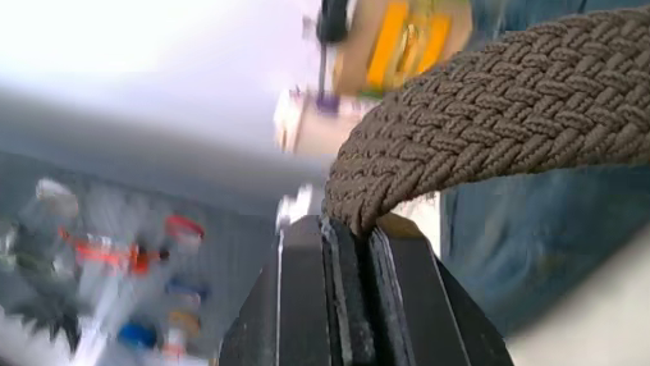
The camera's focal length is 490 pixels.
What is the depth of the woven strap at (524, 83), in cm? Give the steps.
Actual size ~ 2.2 cm
Edge pixels: (514, 32), (541, 171)
Apparent size = sqrt((541 - 514)**2 + (171 - 32)**2) = 142 px
Distance = focal length * actual size / apparent size = 490 * 2.2 / 142 = 7.6 cm
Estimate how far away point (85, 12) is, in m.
0.788
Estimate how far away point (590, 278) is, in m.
0.218
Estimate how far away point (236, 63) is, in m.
0.803
